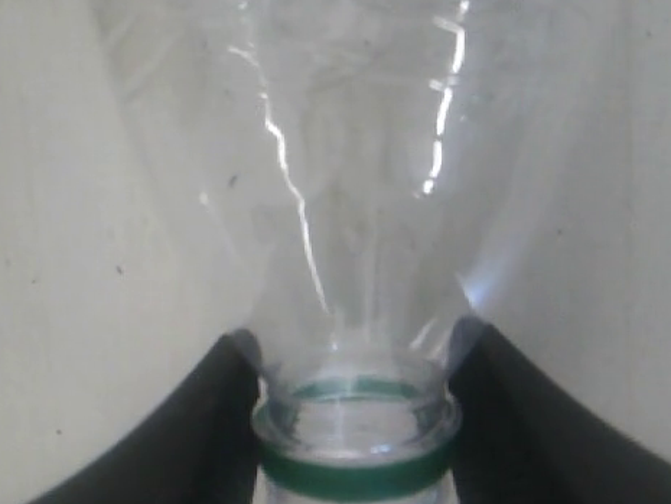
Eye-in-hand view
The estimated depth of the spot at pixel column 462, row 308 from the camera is 0.136 metres.
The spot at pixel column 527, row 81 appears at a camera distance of 0.121 metres.
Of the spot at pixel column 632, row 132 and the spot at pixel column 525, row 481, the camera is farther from the spot at pixel column 632, row 132.
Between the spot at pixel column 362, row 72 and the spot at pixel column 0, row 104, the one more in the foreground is the spot at pixel column 362, row 72.
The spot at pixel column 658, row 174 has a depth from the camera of 0.114 metres.
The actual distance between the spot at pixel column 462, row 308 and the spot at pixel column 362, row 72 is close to 0.048 metres.
